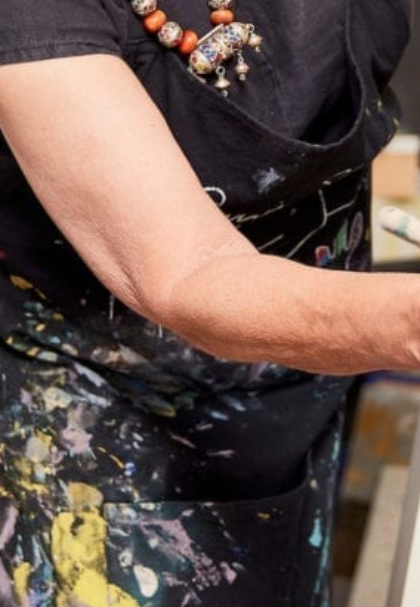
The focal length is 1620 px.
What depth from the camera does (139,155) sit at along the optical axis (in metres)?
1.16

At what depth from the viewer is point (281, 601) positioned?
154cm

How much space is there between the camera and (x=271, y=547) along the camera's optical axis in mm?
1517

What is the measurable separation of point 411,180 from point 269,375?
161 cm

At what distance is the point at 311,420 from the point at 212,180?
0.31m

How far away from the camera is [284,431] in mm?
1536

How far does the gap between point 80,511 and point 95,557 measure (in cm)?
4

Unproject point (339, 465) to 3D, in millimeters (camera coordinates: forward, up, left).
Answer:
(1665, -164, -132)

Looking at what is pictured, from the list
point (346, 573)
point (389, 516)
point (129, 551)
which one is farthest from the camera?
point (346, 573)

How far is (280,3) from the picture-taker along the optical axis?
1338 mm

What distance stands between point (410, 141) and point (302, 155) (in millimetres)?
1823

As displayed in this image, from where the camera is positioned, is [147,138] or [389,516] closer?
[147,138]

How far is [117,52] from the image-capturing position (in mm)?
1238

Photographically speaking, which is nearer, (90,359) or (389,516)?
(90,359)

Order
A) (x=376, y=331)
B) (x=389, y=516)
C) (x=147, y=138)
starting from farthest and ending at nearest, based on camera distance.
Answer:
(x=389, y=516) > (x=147, y=138) > (x=376, y=331)

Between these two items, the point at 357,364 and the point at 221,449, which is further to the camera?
the point at 221,449

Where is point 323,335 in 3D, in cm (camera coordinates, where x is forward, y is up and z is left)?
(99, -2, -7)

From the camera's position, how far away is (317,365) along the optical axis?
1034 millimetres

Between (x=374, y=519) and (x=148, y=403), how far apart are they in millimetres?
1345

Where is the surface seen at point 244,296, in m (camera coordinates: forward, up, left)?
(1.04, 0.00, -0.02)

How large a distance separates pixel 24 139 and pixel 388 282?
39 centimetres

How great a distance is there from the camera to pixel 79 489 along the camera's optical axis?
144 cm

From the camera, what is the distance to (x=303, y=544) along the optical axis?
156 cm
